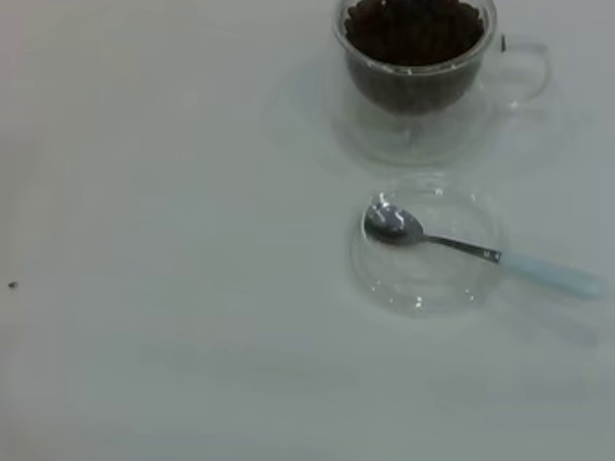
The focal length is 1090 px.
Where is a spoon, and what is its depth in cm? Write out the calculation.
Position in the image: (391, 226)
Endpoints: (366, 213), (591, 297)
Apparent span = √((591 - 366)² + (297 - 213)²) = 240 px
True span ≈ 13.1 cm
Depth = focal length · true span / apparent span = 1090 · 13.1 / 240 = 59.5 cm
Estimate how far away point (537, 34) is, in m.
0.682
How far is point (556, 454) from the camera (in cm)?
52.4
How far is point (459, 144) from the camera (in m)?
0.634
